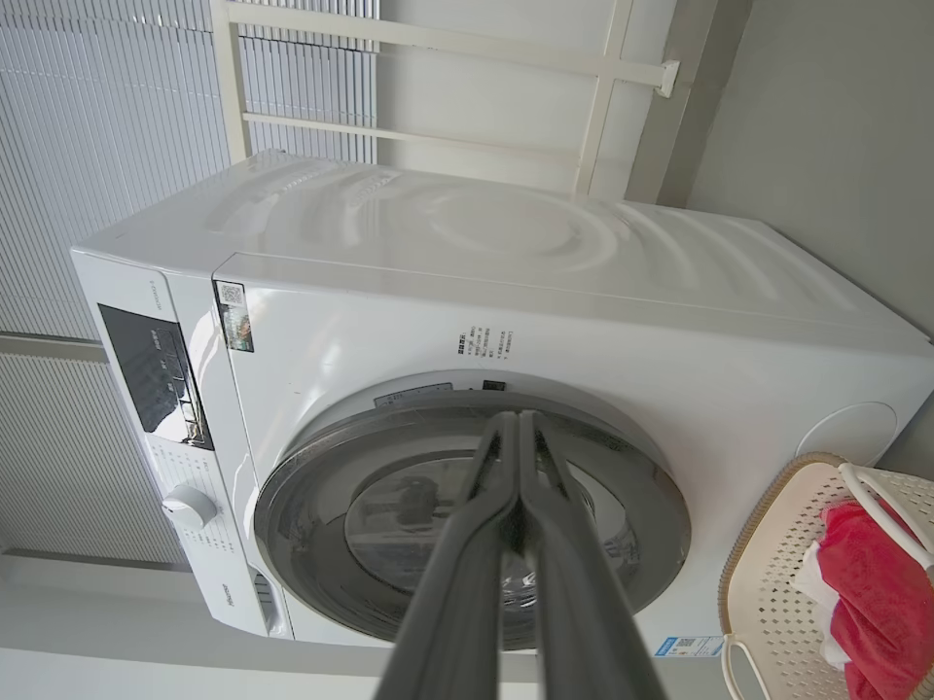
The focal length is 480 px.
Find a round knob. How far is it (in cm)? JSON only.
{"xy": [189, 507], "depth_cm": 54.7}
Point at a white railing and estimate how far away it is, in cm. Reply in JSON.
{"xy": [601, 74], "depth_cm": 105.4}
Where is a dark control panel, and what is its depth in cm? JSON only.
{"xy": [160, 373], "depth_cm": 46.2}
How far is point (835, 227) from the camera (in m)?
0.643
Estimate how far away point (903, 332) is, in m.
0.461
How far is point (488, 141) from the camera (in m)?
1.177
